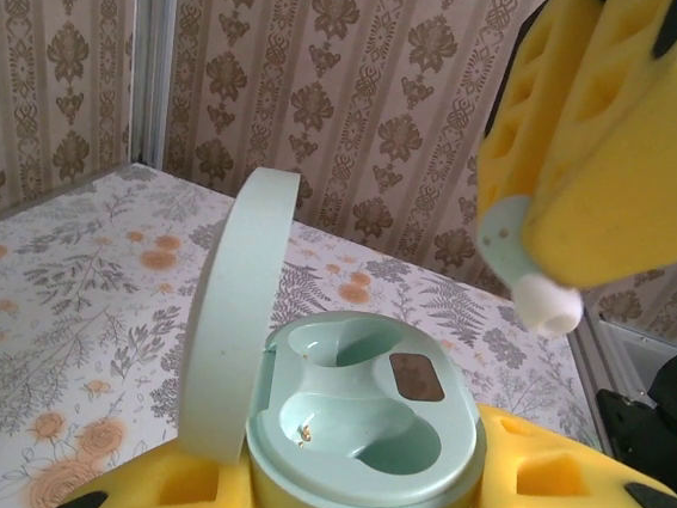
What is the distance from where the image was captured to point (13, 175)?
0.58 metres

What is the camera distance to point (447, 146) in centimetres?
68.3

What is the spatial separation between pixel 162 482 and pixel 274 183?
0.05 m

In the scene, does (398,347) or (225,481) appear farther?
(398,347)

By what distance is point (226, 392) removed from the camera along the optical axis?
6.1cm

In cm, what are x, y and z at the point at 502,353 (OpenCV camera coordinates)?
(20.5, 12.4, 57.2)

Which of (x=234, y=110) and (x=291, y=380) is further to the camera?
(x=234, y=110)

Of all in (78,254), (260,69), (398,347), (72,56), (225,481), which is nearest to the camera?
(225,481)

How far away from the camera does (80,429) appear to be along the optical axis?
34.7 cm

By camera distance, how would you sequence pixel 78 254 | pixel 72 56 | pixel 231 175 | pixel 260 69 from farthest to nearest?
pixel 231 175 → pixel 260 69 → pixel 72 56 → pixel 78 254

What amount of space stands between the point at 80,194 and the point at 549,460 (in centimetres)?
68.0

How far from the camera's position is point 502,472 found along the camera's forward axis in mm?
64

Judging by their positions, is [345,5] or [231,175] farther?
[231,175]

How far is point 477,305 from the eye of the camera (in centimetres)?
65.4

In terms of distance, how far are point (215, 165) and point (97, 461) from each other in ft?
1.81

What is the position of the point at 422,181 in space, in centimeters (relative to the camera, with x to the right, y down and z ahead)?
(12.9, -11.2, 71.4)

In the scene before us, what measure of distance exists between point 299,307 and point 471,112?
0.37 metres

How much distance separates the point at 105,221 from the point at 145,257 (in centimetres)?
8.8

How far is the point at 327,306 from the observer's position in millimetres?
560

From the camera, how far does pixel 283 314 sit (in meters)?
0.53

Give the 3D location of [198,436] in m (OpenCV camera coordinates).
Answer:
(-0.019, 0.025, 0.064)

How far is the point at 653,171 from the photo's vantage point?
0.217ft

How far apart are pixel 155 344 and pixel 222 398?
0.41m
